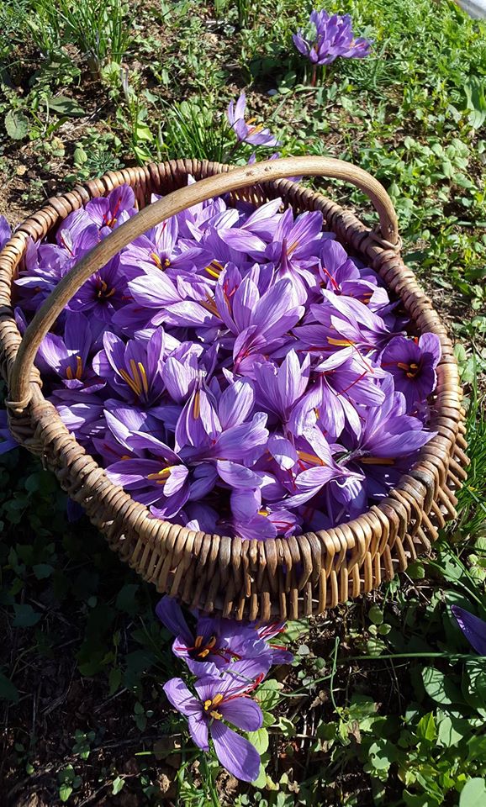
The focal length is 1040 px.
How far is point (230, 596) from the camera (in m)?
0.539
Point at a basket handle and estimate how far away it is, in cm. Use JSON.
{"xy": [171, 210], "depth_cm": 53.9}
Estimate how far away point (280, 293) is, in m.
0.600
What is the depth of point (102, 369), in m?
0.606
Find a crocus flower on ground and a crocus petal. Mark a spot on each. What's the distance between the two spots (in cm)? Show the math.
Crocus flower on ground: at (218, 640), depth ≈ 59.0 cm
Crocus petal: at (235, 752), depth ≈ 57.0 cm
Gap in the image plane ≈ 5.8 cm
Depth gap = 59.0 - 57.0 = 2.0 cm
Straight-line distance = √(gap in the image plane² + depth gap²) = √(5.8² + 2.0²) = 6.1 cm
